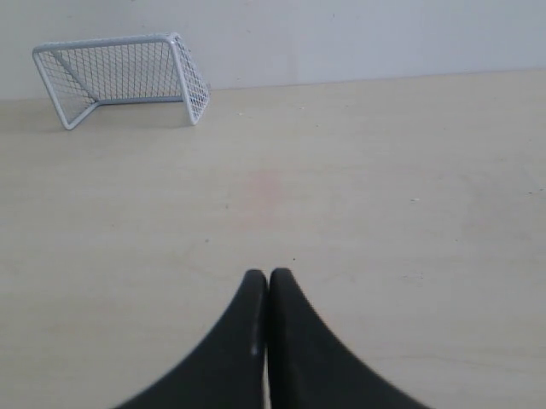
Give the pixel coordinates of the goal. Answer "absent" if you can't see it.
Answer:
120,77
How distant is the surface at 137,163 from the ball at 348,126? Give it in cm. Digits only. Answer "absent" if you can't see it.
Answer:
absent
